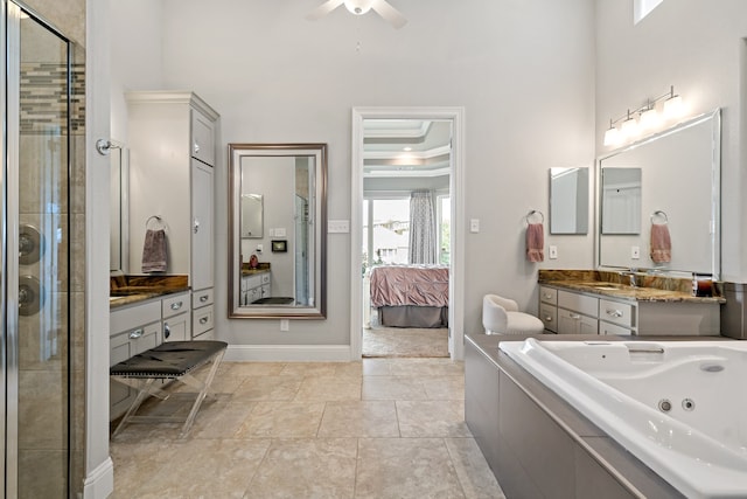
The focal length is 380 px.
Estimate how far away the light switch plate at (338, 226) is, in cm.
342.6
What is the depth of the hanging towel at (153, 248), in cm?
288.1
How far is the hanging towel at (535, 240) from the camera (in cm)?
336.3
